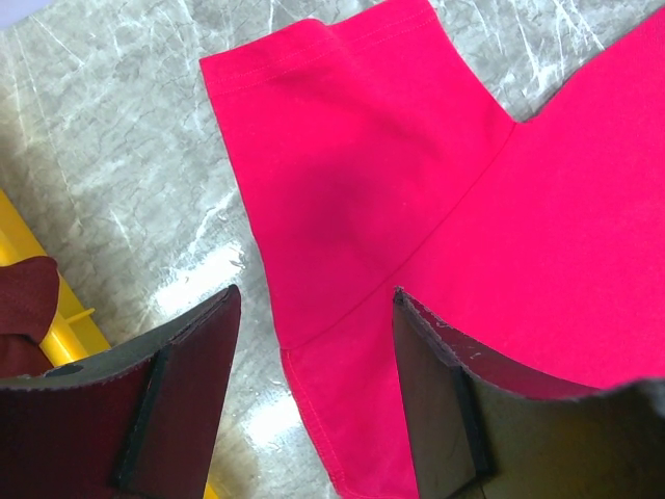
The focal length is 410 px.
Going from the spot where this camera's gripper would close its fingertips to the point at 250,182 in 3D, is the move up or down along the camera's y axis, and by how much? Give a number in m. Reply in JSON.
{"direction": "up", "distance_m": 0.063}

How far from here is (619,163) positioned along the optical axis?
28.8 centimetres

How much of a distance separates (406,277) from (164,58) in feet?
0.690

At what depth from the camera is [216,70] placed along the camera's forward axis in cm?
25.5

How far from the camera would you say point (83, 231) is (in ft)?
0.835

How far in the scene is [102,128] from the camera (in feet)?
0.827

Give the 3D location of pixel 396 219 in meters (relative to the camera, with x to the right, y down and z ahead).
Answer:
(0.044, -0.022, 0.274)

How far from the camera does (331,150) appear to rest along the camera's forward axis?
26.6 cm

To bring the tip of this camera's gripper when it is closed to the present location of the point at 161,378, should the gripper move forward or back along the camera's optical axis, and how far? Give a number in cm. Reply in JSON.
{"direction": "back", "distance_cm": 6.6}

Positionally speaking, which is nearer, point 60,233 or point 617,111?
point 60,233

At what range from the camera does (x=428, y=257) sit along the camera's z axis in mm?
278

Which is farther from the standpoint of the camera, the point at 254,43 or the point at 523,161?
the point at 523,161

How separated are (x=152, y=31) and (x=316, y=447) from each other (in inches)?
11.51

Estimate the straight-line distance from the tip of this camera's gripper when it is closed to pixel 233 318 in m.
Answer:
0.030

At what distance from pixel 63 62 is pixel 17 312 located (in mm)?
160

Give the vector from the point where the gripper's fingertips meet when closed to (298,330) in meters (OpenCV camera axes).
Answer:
(-0.016, 0.034, 0.122)

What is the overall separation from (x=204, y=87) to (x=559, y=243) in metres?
0.264

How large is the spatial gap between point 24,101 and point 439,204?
10.61 inches

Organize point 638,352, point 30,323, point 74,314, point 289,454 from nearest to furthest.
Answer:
point 30,323, point 74,314, point 289,454, point 638,352

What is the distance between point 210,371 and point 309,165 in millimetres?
176

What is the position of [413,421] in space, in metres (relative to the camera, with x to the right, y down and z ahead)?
(0.023, 0.047, 0.113)

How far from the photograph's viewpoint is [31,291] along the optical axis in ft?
0.609

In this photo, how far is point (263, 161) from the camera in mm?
262

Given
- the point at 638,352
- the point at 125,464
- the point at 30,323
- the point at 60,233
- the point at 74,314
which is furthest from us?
the point at 638,352

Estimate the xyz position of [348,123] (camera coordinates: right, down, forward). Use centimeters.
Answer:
(1.1, -8.4, 26.5)

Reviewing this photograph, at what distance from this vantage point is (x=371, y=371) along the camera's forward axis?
27.9cm

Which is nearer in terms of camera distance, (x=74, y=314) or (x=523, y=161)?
(x=74, y=314)
